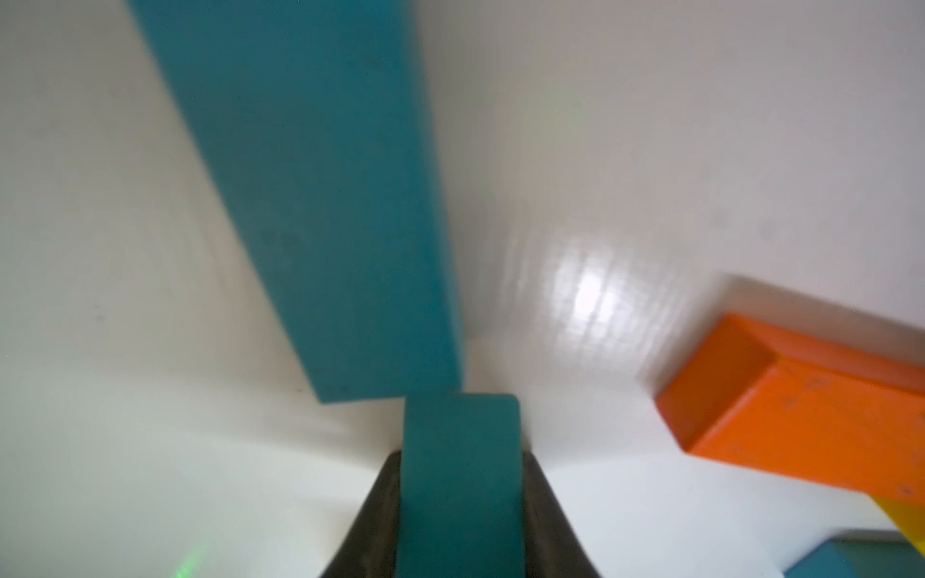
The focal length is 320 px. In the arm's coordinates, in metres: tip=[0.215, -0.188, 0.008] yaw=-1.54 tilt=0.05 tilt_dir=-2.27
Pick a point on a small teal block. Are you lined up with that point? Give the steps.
Small teal block: pixel (461, 476)
Where the gripper would land: (462, 470)
Offset right in the picture ≈ -0.001 m
Offset up in the picture ≈ 0.016 m
Picture right, in the arm's axes = (cos(yaw), sin(yaw)) = (cos(-1.54), sin(-1.54)) = (0.031, -1.000)
Picture up, in the arm's axes = (-sin(yaw), cos(yaw)) = (1.000, 0.031)
Move = offset right × picture right + offset up × picture up = -0.001 × (0.031, -1.000) + 0.016 × (1.000, 0.031) = (0.016, 0.001) m
New position = tip + move = (0.215, -0.188) + (0.016, 0.001) = (0.231, -0.187) m
Length of the move = √(0.016² + 0.001²) = 0.016 m
Lined up (within 0.02 m)? 0.016 < 0.02, so yes
